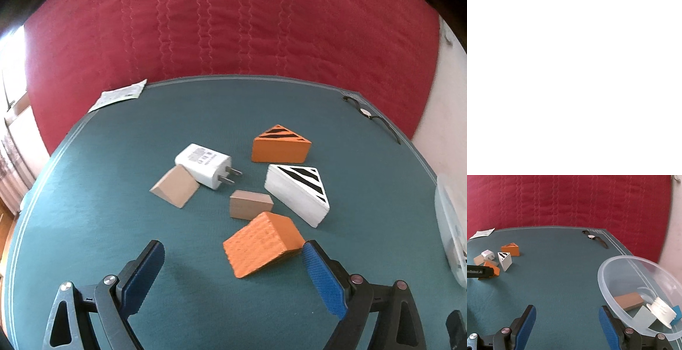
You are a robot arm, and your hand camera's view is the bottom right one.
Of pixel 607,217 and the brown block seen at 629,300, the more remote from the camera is pixel 607,217.
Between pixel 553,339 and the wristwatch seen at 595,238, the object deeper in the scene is the wristwatch seen at 595,238.
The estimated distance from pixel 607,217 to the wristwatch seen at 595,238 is 0.249 m.
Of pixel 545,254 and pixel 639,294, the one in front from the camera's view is pixel 639,294.
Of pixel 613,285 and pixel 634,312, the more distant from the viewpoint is pixel 613,285.
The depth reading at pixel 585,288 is 0.220 m.
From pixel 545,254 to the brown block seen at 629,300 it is 0.244 m.
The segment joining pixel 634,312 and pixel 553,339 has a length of 0.139 m.
